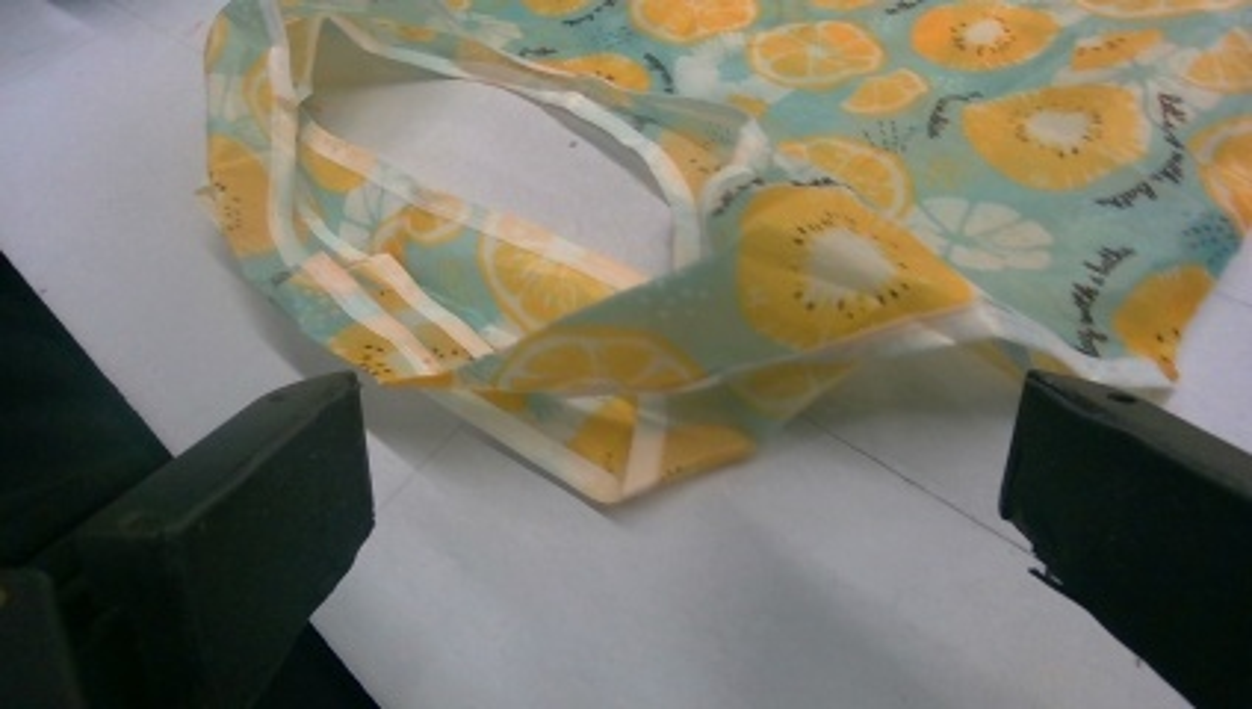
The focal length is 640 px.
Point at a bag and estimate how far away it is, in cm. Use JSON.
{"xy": [955, 169], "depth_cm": 19.2}
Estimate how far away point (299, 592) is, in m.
0.073
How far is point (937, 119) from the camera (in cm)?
21.0
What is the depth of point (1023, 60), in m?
0.217
